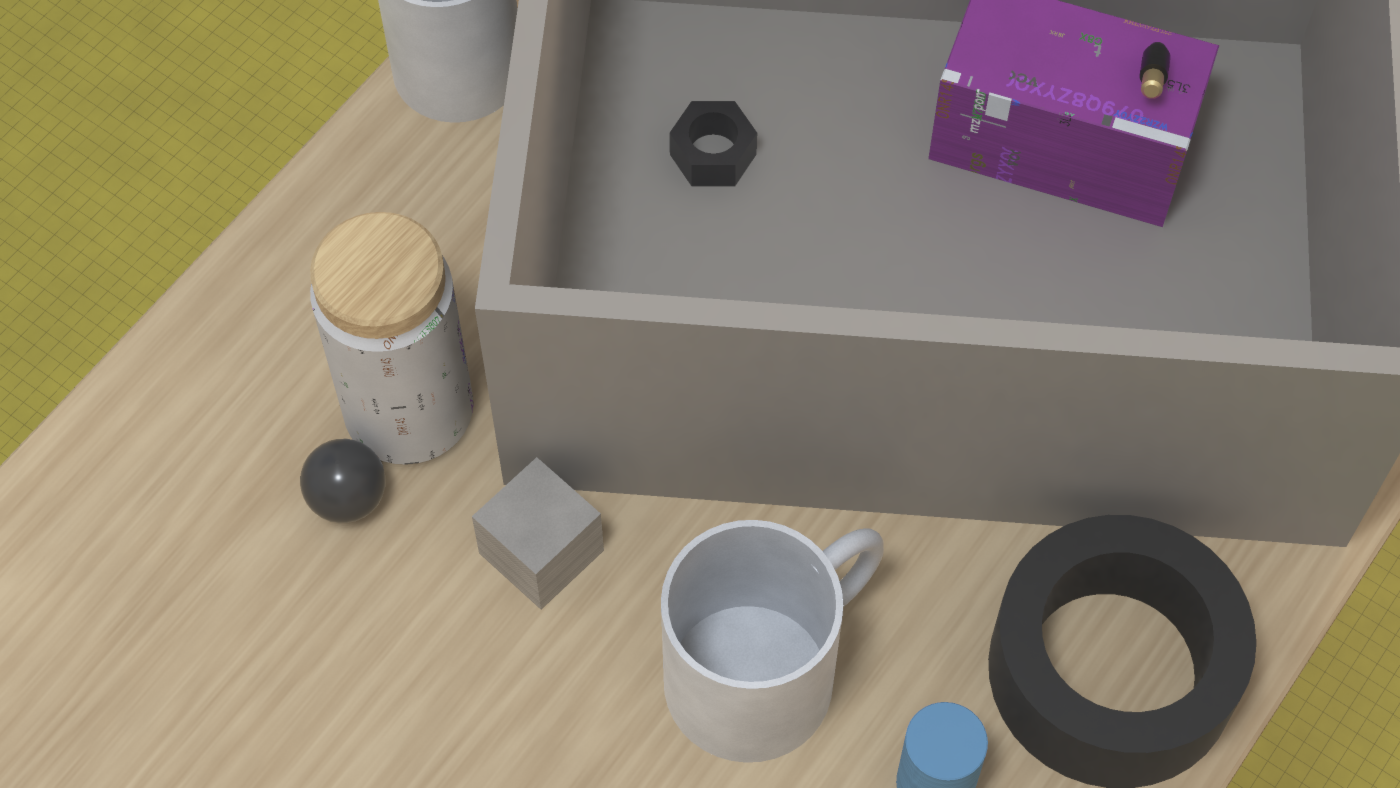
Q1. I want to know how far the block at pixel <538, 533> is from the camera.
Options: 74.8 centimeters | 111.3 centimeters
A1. 111.3 centimeters

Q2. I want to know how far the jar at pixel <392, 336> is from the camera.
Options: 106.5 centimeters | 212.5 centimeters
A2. 106.5 centimeters

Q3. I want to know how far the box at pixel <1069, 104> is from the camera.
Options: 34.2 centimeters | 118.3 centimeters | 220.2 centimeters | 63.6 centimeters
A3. 118.3 centimeters

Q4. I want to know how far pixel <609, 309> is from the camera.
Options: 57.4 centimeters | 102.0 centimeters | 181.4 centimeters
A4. 102.0 centimeters

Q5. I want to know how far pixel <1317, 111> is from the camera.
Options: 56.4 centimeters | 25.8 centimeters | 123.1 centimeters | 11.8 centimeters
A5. 123.1 centimeters

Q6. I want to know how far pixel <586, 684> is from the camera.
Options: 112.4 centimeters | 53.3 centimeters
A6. 112.4 centimeters

